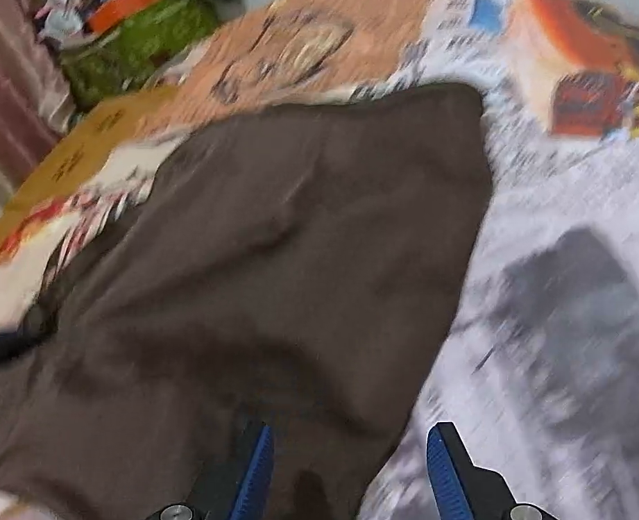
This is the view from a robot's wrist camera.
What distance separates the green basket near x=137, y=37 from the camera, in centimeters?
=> 129.6cm.
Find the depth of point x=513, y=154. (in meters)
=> 0.241m.
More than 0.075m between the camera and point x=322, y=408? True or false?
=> True.
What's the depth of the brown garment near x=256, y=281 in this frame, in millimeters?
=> 225mm.
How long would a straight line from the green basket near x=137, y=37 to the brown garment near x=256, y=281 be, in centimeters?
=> 148.9cm.
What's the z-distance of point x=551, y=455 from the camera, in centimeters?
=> 13.4cm.
